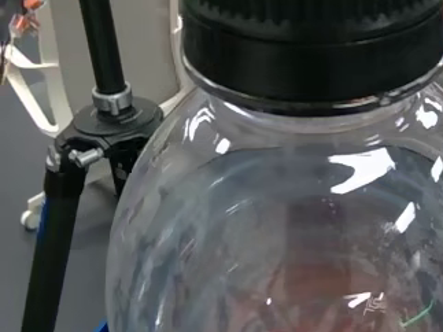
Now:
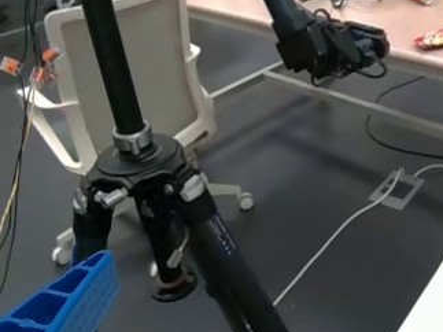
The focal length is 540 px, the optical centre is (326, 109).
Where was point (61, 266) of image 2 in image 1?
[29, 231]
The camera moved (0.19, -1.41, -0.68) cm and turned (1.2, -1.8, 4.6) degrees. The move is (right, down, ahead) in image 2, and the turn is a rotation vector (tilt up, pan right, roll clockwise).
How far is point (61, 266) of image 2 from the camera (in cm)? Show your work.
Same point in image 1: (29, 231)
Lens distortion: small
With the camera's turn undone = (29, 231) rotated by (-1.2, 1.8, -4.6) degrees = (60, 263)
Shift in y = 263 - 266 = -3 px, too small to triangulate
Estimated depth ≈ 188.1 cm
